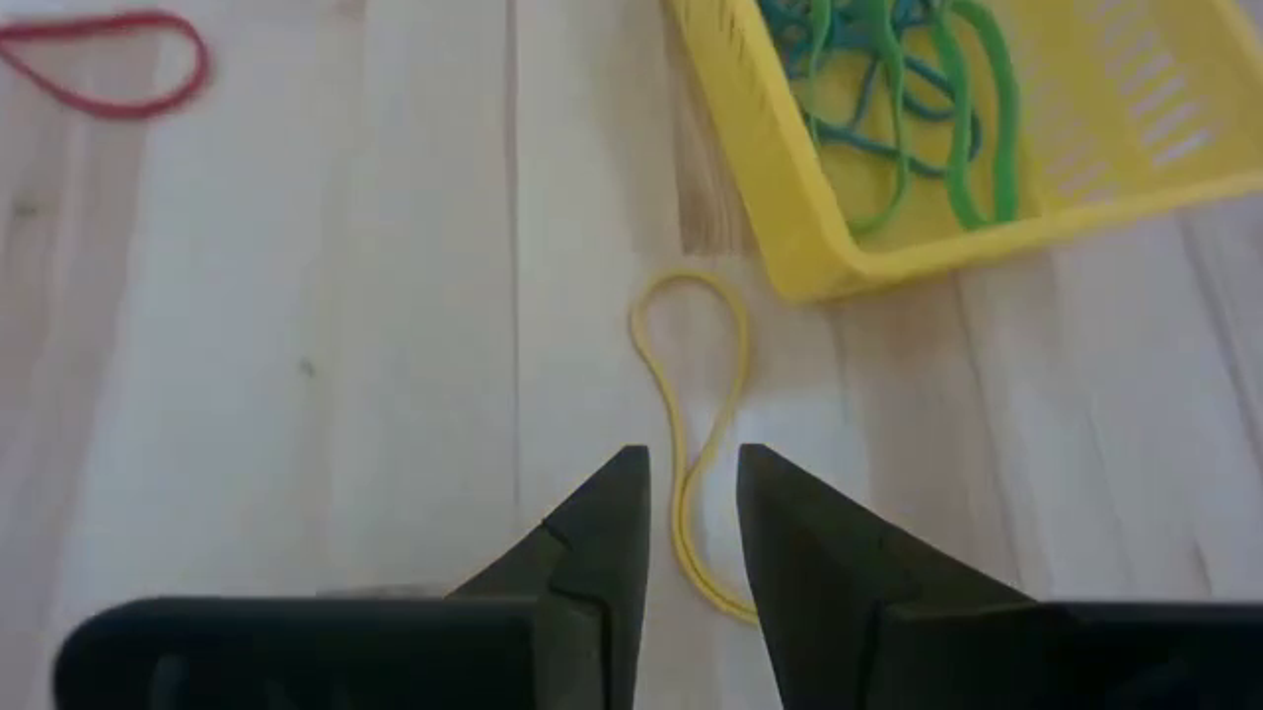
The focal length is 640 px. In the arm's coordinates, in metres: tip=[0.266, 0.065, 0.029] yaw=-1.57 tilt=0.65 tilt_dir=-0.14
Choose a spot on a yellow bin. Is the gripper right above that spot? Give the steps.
Yellow bin: pixel (1137, 68)
Spot straight below the gripper: (657, 493)
Offset right in the image ~ 0.116 m
Offset up in the image ~ 0.101 m
Image right, in the arm's axes = (cos(yaw), sin(yaw)) = (cos(-1.57), sin(-1.57)) = (0.001, -1.000)
Image up, in the arm's axes = (-sin(yaw), cos(yaw)) = (1.000, 0.001)
Move = offset right * image right + offset up * image up = 0.116 * (0.001, -1.000) + 0.101 * (1.000, 0.001) = (0.101, -0.116) m
Target = tip + move = (0.266, 0.065) + (0.101, -0.116) = (0.367, -0.051) m
Length of the move = sqrt(0.101**2 + (-0.116)**2) = 0.154 m
Lined up (within 0.02 m)? 0.154 >= 0.02, so no
